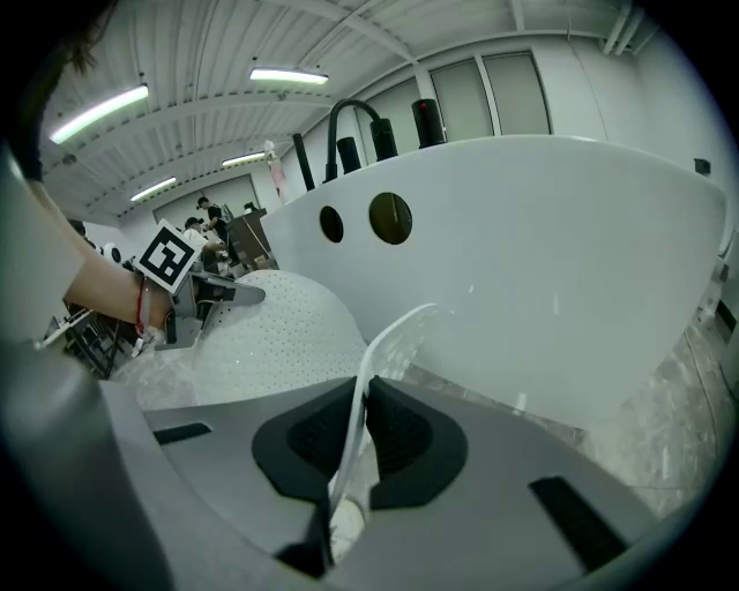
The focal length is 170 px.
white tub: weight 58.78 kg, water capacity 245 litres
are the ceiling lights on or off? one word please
on
How far does the camera sit from point [524, 276] in cm? Just the number.
21
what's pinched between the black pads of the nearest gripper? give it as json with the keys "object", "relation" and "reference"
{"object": "thin white sheet", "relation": "between", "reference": "black gripper pads"}
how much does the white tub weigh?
the white tub weighs 58.78 kg.
Camera-to-spot at [260, 335] range in cm? Just the number.
26
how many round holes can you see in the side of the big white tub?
there are two round holes in its side.
